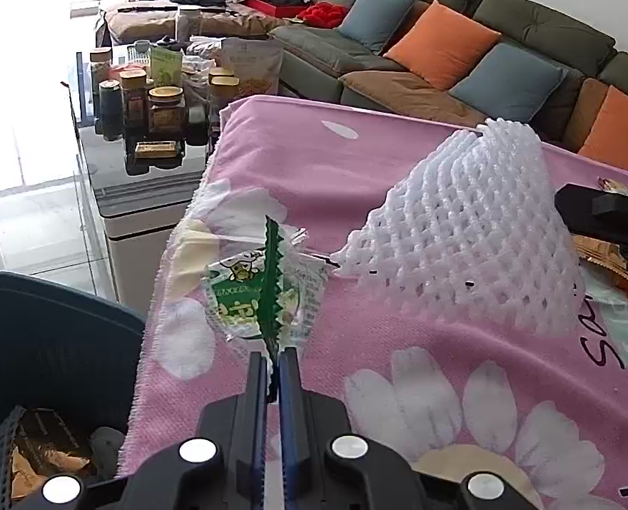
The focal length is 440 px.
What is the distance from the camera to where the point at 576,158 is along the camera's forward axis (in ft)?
1.58

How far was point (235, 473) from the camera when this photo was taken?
0.07 m

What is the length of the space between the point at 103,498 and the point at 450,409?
6.63 inches

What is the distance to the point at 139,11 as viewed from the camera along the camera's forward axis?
2176 mm

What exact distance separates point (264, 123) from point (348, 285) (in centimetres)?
20.8

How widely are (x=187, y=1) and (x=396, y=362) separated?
2928 millimetres

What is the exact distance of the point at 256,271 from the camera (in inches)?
5.94

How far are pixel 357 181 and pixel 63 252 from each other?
123.0 centimetres

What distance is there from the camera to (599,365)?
0.23 metres

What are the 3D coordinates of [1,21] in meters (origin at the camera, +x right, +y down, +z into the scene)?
(-3.001, -2.320, 3.051)

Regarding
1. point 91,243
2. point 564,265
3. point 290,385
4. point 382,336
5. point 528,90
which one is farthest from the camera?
point 528,90

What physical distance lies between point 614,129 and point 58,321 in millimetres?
1652

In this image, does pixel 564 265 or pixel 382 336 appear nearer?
pixel 564 265

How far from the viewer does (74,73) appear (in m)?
1.33

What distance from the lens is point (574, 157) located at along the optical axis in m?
0.48

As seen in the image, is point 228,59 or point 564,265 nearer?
point 564,265

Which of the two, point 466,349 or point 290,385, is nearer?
point 290,385

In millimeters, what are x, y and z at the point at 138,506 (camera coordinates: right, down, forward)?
(-28, 42, 60)

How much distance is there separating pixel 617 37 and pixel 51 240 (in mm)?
2358

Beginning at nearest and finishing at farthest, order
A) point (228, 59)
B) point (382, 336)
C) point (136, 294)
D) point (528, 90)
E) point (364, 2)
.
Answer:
1. point (382, 336)
2. point (136, 294)
3. point (228, 59)
4. point (528, 90)
5. point (364, 2)

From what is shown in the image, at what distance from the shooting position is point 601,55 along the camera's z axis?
1.38 metres

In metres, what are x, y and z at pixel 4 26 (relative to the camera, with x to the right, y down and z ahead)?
(-2.949, -2.257, 3.058)

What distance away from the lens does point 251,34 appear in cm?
218.2
